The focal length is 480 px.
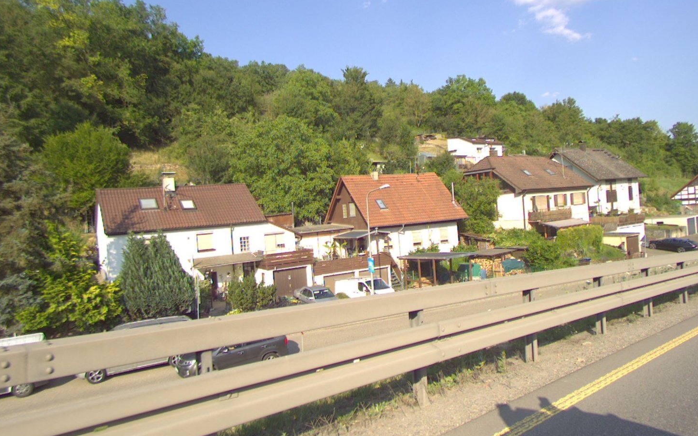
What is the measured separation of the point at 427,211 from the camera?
42.3 metres

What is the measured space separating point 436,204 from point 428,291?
34.6 feet

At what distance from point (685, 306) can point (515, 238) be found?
3468cm

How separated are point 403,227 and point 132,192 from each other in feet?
71.8

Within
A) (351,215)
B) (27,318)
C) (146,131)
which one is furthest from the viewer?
(146,131)

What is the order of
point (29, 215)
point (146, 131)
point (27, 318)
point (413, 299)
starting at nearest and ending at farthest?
point (27, 318), point (29, 215), point (413, 299), point (146, 131)

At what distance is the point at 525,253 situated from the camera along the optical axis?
131 feet

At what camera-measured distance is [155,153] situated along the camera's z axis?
2388 inches

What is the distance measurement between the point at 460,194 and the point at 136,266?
32610 mm

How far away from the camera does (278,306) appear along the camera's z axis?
2635 centimetres

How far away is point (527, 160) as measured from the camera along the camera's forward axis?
53.4 meters

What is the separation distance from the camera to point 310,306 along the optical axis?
27584 mm

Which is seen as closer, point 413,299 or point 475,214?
point 413,299

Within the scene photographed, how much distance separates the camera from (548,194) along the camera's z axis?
49.7m

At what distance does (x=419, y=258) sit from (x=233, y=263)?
13.5m

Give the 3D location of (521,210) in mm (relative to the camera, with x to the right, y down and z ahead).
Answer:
(16884, -743, 47754)

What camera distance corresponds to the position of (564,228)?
1785 inches

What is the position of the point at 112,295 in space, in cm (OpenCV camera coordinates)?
(-1087, 341, 2141)

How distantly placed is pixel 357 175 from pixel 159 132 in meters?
35.5

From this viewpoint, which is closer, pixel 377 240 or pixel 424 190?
pixel 377 240

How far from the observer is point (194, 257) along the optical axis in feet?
106

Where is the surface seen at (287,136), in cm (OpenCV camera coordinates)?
(-614, -775, 4700)

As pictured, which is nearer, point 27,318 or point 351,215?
point 27,318
